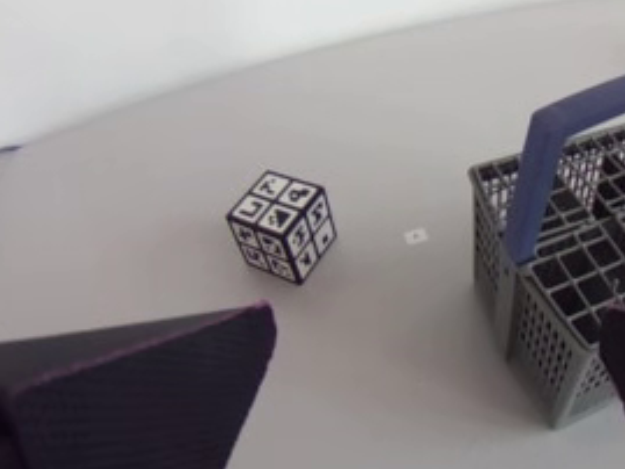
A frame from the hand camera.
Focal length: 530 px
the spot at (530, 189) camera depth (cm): 22.5
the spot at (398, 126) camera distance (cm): 55.5
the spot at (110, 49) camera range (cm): 66.2
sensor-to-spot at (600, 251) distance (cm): 26.1
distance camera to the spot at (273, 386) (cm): 38.1
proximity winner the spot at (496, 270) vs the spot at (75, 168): spot at (496, 270)
